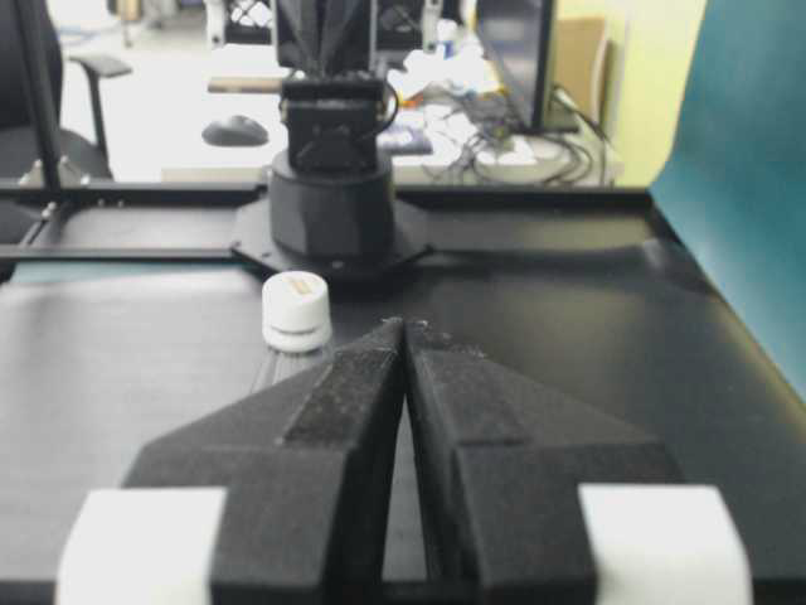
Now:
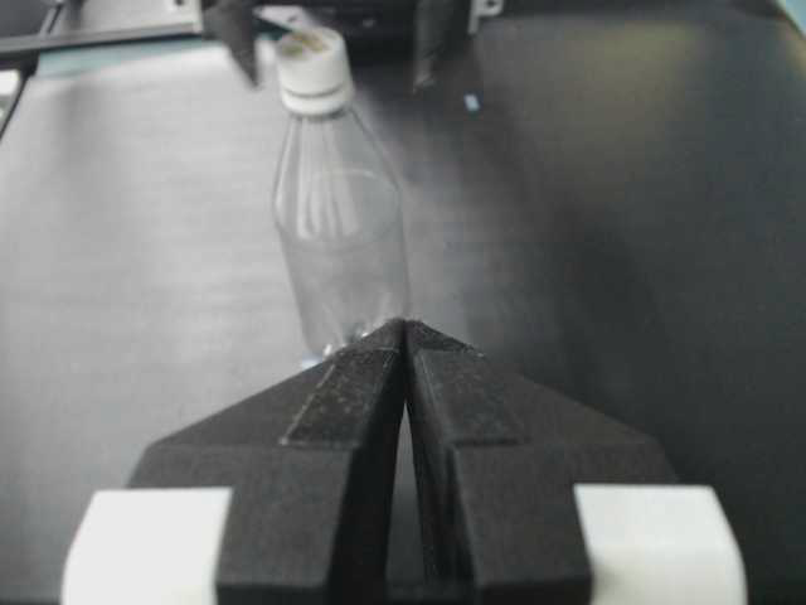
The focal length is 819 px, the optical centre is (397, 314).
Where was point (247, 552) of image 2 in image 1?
on the gripper
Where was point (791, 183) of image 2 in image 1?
[727, 444]
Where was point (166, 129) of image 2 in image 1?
[132, 343]
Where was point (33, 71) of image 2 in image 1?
[8, 278]
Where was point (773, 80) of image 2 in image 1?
[707, 346]
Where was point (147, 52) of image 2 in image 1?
[124, 270]
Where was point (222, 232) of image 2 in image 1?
hidden
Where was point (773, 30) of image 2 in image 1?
[705, 302]
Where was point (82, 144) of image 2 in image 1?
[46, 351]
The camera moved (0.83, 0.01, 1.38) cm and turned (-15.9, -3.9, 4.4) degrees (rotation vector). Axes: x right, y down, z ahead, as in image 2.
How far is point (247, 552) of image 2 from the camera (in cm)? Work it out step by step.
Match in image 1: it moves with the camera, so can't triangulate
Depth by eye ≈ 7.8 cm
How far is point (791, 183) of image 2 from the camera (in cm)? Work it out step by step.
Match in image 1: (727, 444)
Lens distortion: small
With the camera's turn undone = (727, 444) rotated by (15.9, 3.9, -4.4) degrees = (794, 187)
Parallax in y = 187 - 183 = 4 px, too small to triangulate
Depth by eye ≈ 56.6 cm
